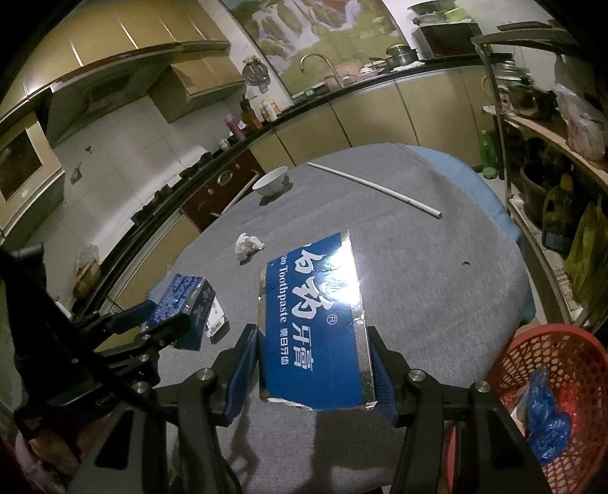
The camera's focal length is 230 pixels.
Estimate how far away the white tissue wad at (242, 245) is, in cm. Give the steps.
Real size: about 5.3 cm
Endpoints: (235, 251), (257, 237)
Size in pixels = sqrt((257 - 235)^2 + (251 - 237)^2) = 26 px
Depth = focal length * real size / size in pixels = 230 * 5.3 / 26 = 46.9 cm
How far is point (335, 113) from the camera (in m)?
1.218
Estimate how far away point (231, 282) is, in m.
0.442
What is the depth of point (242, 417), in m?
0.224
